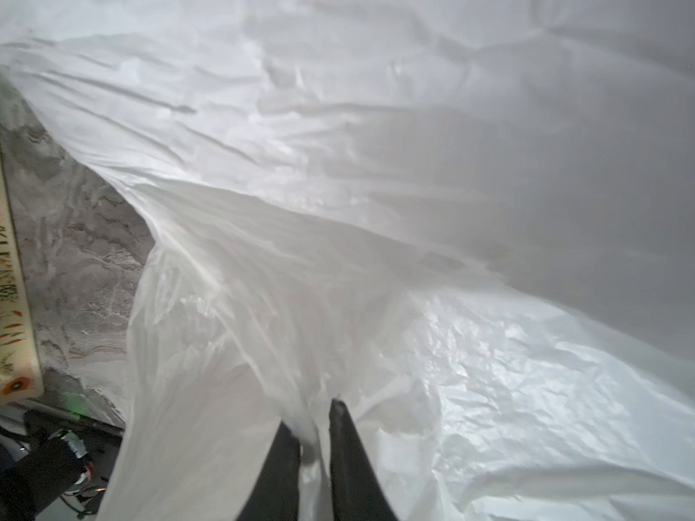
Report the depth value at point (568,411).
approximately 20.6 cm
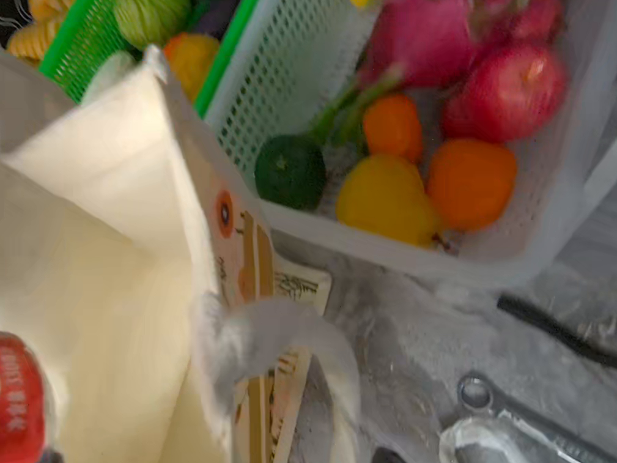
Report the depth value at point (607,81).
approximately 28.8 cm
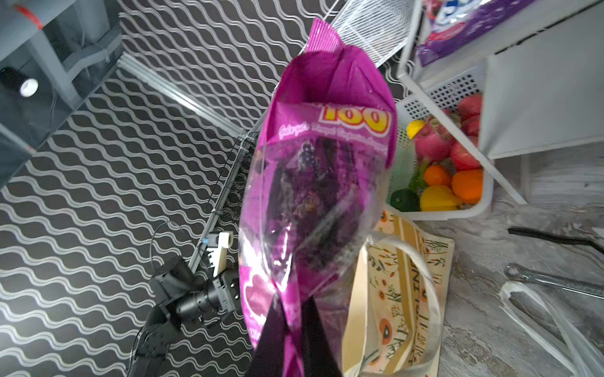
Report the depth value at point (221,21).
approximately 60.5 cm
